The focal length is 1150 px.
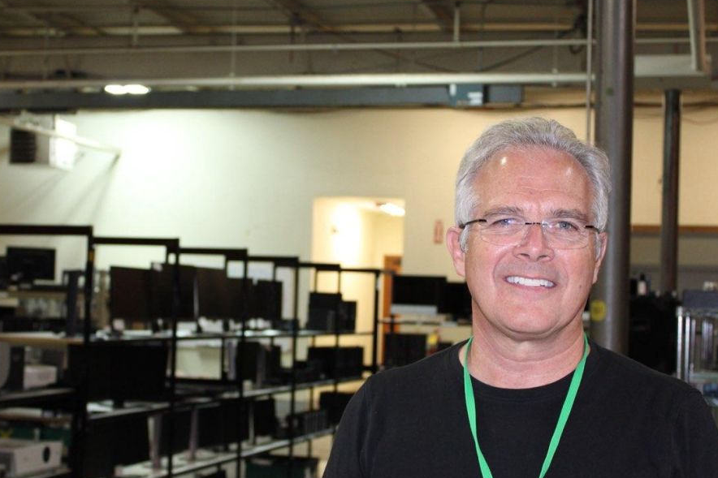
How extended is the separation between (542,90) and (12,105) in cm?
509

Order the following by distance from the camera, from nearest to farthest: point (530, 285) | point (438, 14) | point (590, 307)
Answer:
point (530, 285) → point (590, 307) → point (438, 14)

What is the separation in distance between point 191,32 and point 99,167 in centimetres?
201

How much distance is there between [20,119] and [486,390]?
10.2 metres

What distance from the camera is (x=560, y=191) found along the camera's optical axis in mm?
1385

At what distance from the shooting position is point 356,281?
14550 mm

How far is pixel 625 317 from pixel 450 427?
4299mm

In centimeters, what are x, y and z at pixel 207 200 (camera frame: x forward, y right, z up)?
(1212, -161, 41)

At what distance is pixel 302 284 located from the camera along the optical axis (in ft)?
39.2

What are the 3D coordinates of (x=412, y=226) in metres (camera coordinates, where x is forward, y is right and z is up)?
(11.57, 0.53, 0.13)

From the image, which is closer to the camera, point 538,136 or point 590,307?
point 538,136

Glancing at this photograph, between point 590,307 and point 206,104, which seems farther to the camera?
point 206,104

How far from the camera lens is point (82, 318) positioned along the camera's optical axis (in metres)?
7.96

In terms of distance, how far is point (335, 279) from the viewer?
13.0 meters

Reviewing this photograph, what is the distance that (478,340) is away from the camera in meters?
1.44

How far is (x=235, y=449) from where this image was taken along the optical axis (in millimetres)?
7447

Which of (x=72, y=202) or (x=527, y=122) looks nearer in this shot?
(x=527, y=122)

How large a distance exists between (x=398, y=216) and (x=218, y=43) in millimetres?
4985

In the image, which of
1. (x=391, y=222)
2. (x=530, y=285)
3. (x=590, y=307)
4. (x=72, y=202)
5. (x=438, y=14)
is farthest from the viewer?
(x=391, y=222)

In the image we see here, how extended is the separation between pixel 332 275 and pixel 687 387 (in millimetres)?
11564

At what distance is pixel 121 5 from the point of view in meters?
10.4

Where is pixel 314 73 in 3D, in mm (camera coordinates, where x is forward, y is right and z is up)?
(11071, -428, 1594)

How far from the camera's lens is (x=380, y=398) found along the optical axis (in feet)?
4.84
